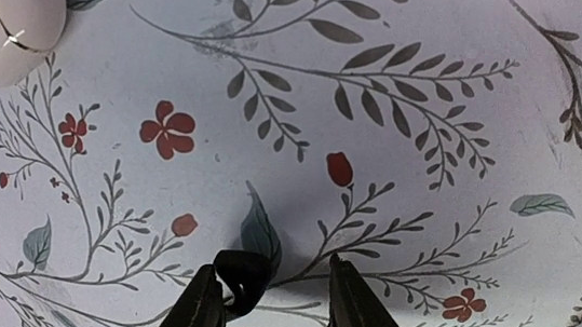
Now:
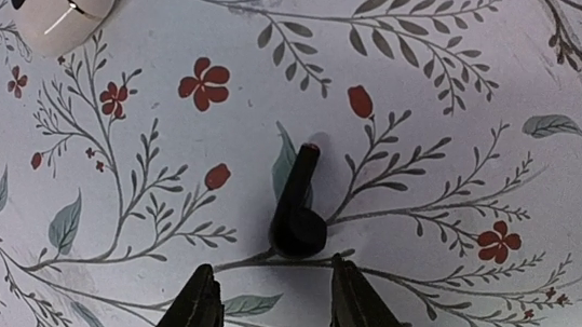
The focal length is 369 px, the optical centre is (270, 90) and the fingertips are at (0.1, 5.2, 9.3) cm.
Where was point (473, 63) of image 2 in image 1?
[472, 137]
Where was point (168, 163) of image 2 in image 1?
[134, 205]
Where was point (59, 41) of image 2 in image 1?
[7, 74]
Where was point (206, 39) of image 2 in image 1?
[169, 80]
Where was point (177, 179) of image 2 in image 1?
[144, 222]
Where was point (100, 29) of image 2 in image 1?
[53, 52]
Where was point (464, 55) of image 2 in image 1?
[464, 127]
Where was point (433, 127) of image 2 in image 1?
[415, 201]
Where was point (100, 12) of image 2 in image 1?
[47, 44]
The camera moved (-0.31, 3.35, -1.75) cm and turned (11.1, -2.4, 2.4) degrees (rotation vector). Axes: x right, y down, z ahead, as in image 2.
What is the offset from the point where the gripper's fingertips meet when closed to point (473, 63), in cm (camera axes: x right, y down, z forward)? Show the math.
Same point in image 1: (472, 137)
Lens distortion: large, but it mostly cancels out here
Corrected for the turn = (472, 137) rotated by (-11.1, 2.4, -2.4) degrees = (506, 205)
Disparity in y = 205 − 63 = 142 px
Pixels from centre = 205 − 90 = 115 px
Depth = (focal length × move down − pixels from centre × move ahead) / disparity = (369 × 3.35 − 115 × (-1.75)) / 142 = (1236.15 − (-201.25)) / 142 = 1437.4 / 142 = 10.1 cm
Right of the camera ≈ 6.2 cm
Down from the camera ≈ -0.8 cm
Offset = (right, down, depth) − fingertips = (6.2, -0.8, 10.1) − (0.1, 5.2, 9.3) = (6.1, -6.0, 0.8) cm
Between the fingers? no
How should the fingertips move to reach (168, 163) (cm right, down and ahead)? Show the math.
Same point in image 1: (134, 205)
Lens distortion: large, but it mostly cancels out here
Corrected for the turn = (134, 205) rotated by (-11.1, 2.4, -2.4) degrees = (147, 293)
Disparity in y = 293 − 163 = 130 px
Pixels from centre = 293 − 90 = 203 px
Depth = (focal length × move down − pixels from centre × move ahead) / disparity = (369 × 3.35 − 203 × (-1.75)) / 130 = (1236.15 − (-355.25)) / 130 = 1591.4 / 130 = 12.2 cm
Right of the camera = (x − centre x) × depth / focal length = (168 − 270) × 12.2 / 369 = -3.4 cm
Down from the camera = (y − centre y) × depth / focal length = (163 − 90) × 12.2 / 369 = 2.4 cm
Offset = (right, down, depth) − fingertips = (-3.4, 2.4, 12.2) − (0.1, 5.2, 9.3) = (-3.5, -2.8, 2.9) cm
Between the fingers? no
